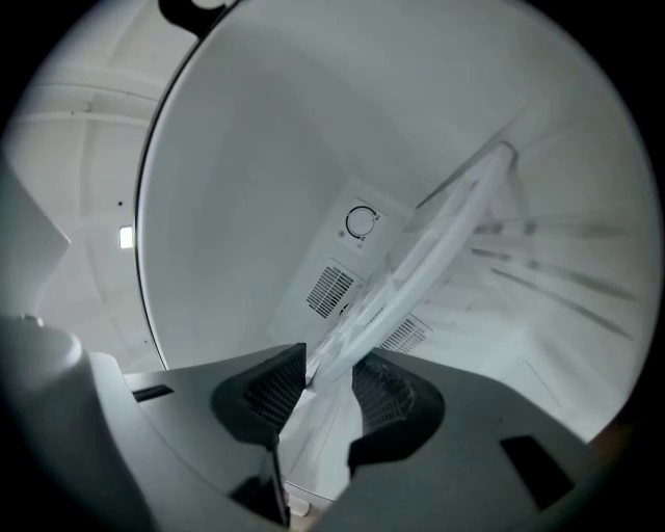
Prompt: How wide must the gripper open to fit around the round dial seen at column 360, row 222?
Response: 4.4 cm

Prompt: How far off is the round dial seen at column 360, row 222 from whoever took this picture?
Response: 20.4 cm

